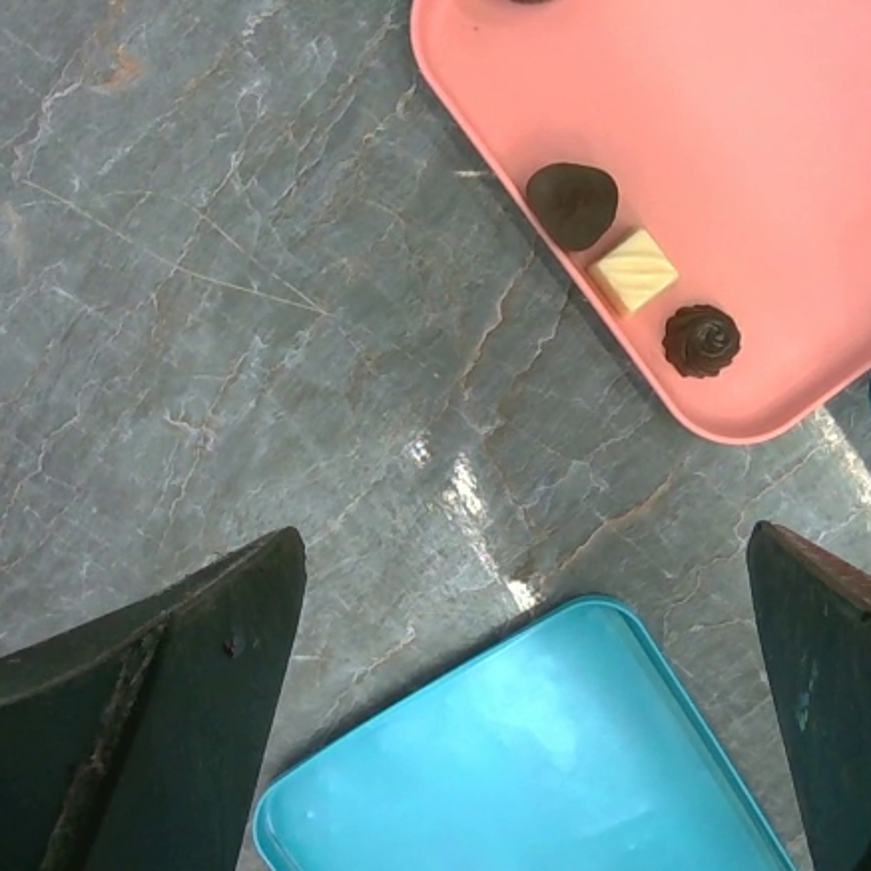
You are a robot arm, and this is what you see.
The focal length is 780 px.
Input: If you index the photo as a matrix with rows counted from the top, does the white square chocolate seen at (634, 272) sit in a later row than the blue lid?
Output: no
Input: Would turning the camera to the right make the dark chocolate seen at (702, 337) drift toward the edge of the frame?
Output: no
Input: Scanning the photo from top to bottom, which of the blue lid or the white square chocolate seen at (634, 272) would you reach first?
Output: the white square chocolate
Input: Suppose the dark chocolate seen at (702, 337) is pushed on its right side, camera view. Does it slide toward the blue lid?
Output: yes
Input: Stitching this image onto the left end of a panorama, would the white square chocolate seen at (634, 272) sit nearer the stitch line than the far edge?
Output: yes
